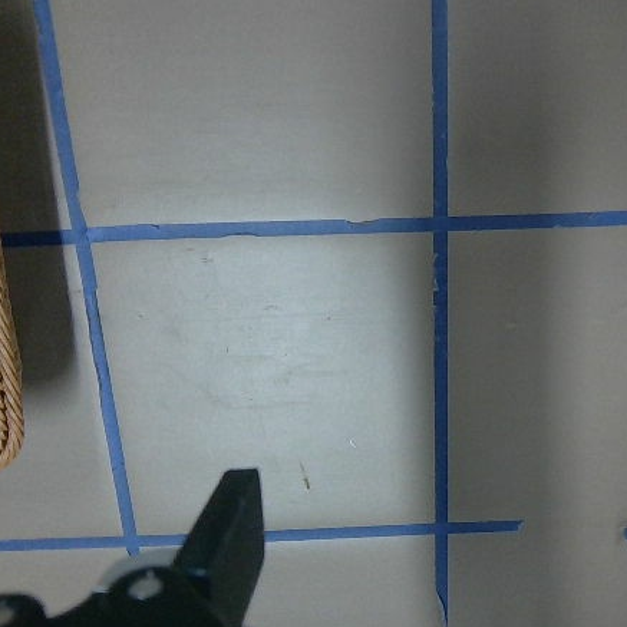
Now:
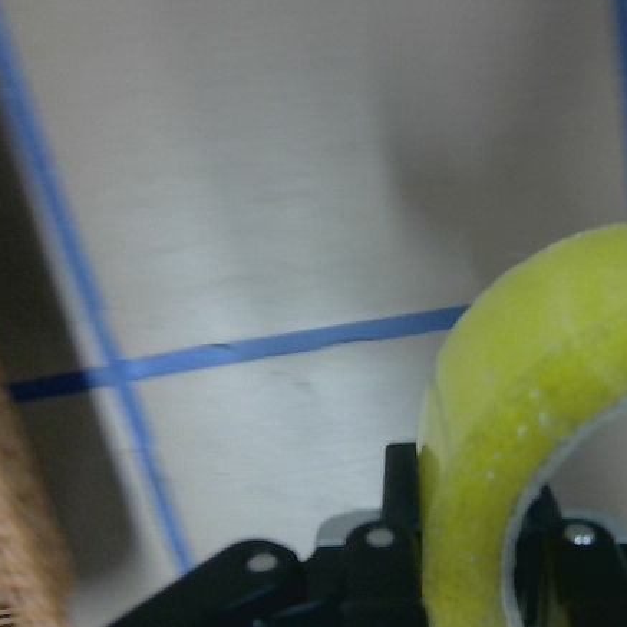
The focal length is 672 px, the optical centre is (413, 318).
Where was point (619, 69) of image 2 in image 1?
[424, 84]
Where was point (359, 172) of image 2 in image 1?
[258, 124]
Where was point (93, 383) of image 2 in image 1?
[65, 241]
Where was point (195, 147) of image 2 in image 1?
[155, 92]
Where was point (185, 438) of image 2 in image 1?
[122, 287]
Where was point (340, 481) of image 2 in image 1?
[224, 332]
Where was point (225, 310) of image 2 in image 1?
[161, 202]
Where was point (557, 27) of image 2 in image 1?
[388, 53]
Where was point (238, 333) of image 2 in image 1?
[167, 219]
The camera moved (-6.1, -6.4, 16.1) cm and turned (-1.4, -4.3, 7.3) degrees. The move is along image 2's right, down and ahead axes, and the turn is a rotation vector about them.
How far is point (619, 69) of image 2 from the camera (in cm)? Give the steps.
Match in image 1: (424, 84)
Lens distortion: small
Without the rotation = (424, 84) rotated by (1.4, 4.3, -7.3) degrees = (444, 62)
Parallax in x = 444 − 619 = -175 px
Pixels from centre = 444 − 413 = 31 px
Depth = (focal length × move right − pixels from centre × move ahead) / parallax = (672 × (-6.1) − 31 × 16.1) / (-175) = (-4099.2 − 499.1) / (-175) = -4598.3 / (-175) = 26.3 cm
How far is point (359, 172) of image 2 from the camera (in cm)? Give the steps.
Match in image 1: (258, 124)
Lens distortion: small
Without the rotation = (258, 124) rotated by (1.4, 4.3, -7.3) degrees = (285, 127)
Parallax in x = 285 − 359 = -74 px
Pixels from centre = 285 − 413 = -128 px
Depth = (focal length × move right − pixels from centre × move ahead) / parallax = (672 × (-6.1) − (-128) × 16.1) / (-74) = (-4099.2 − (-2060.8)) / (-74) = -2038.4 / (-74) = 27.5 cm
